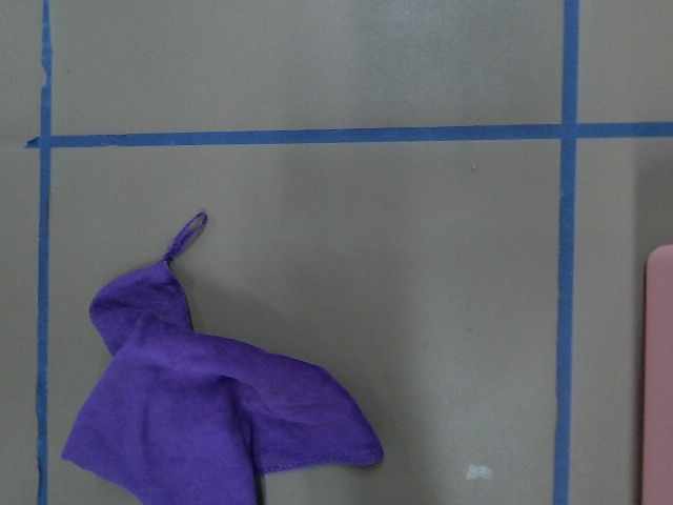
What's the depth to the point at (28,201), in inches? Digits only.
15.8
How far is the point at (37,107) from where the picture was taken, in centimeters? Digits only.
39.9
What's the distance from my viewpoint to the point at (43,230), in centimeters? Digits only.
40.0
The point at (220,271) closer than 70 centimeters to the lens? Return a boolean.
True
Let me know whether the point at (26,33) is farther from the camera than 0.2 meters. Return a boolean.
True
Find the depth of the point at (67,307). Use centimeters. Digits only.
39.7
